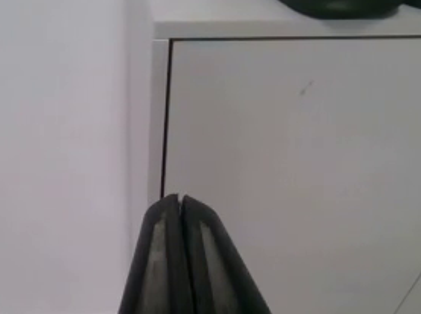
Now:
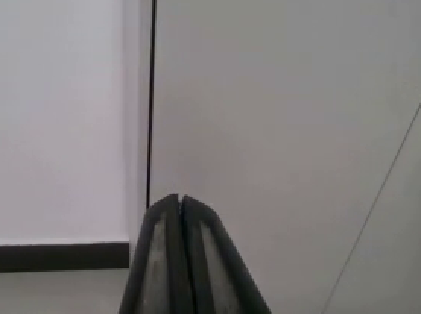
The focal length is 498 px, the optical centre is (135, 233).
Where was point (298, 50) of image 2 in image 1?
[303, 237]
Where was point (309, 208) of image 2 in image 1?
out of view
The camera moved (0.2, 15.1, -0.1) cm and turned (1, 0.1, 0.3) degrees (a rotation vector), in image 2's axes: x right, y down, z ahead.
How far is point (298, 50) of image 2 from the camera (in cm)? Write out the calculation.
Same point in image 1: (303, 237)
Lens distortion: small
Without the rotation = (303, 237) rotated by (-1, -0.1, -0.3) degrees = (302, 245)
Disparity in y = 245 − 50 = 195 px
Pixels from centre = 245 − 233 = 12 px
Depth = (focal length × move down − pixels from centre × move ahead) / disparity = (498 × 15.1 − 12 × (-0.1)) / 195 = (7519.8 − (-1.2)) / 195 = 7521 / 195 = 38.6 cm
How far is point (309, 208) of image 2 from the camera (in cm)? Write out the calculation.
Same point in image 1: out of view, so can't triangulate
Estimated depth ≈ 50.2 cm
